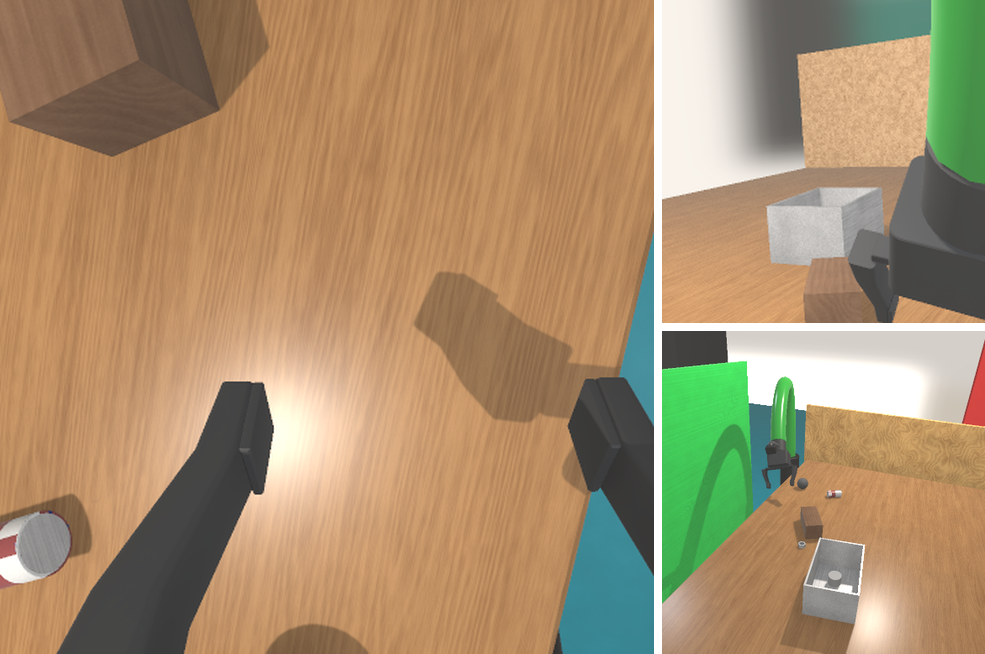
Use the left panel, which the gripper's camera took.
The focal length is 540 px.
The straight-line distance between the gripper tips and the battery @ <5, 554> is 7.4 inches.
